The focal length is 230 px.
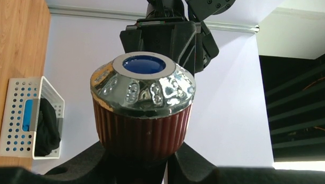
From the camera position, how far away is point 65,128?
82.4 centimetres

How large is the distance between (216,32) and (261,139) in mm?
518

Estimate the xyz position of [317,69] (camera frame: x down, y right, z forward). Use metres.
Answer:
(-0.201, 1.401, 2.111)

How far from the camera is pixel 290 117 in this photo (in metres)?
2.396

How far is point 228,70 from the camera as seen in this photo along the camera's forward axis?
41.00 inches

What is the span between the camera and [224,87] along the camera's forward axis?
1.013 metres

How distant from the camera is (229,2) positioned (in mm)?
304

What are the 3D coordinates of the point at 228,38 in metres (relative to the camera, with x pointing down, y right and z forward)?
(-0.252, 0.306, 1.089)

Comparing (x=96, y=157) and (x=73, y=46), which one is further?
(x=73, y=46)

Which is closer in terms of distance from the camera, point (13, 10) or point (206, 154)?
point (13, 10)

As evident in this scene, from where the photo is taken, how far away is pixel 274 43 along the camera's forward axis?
71.44 inches

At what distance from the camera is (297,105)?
233.2 centimetres

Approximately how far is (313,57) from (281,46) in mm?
451

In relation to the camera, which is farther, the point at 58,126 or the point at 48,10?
the point at 48,10

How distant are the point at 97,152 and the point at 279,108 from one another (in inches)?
109.77

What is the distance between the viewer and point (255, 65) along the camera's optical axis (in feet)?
3.541

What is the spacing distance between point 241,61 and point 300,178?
109.8cm
